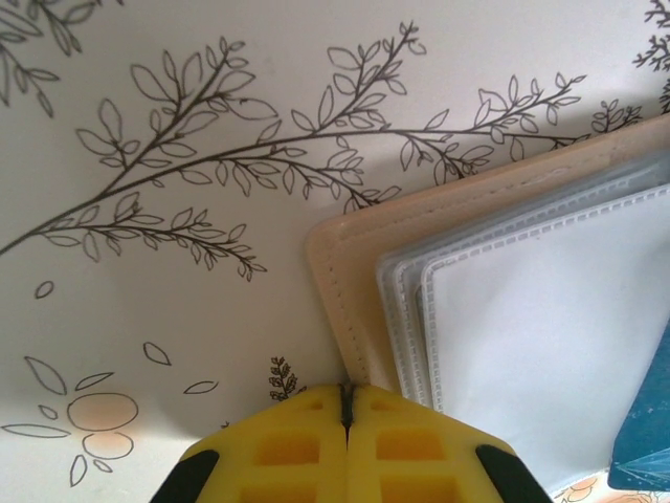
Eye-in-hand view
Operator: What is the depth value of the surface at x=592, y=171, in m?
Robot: Somewhere near 0.078 m.
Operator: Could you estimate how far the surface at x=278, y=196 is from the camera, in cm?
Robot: Depth: 6.9 cm.
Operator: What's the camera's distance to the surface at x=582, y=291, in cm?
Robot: 8.5 cm.
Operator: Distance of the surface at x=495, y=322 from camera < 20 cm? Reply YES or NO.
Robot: YES
